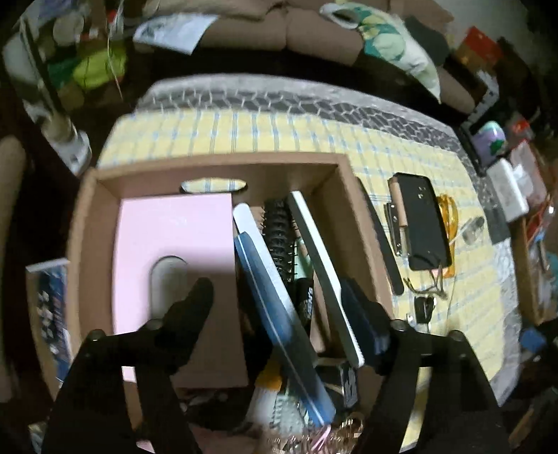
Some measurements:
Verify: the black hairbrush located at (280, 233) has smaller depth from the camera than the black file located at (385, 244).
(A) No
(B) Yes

(B)

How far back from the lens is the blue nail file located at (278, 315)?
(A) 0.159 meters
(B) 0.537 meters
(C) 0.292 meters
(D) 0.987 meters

(A)

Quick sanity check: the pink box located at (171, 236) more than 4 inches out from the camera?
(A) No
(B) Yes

(B)

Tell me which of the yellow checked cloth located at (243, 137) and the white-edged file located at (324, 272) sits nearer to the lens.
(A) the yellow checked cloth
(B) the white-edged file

(B)

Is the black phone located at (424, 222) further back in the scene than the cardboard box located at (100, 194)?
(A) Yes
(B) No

(A)

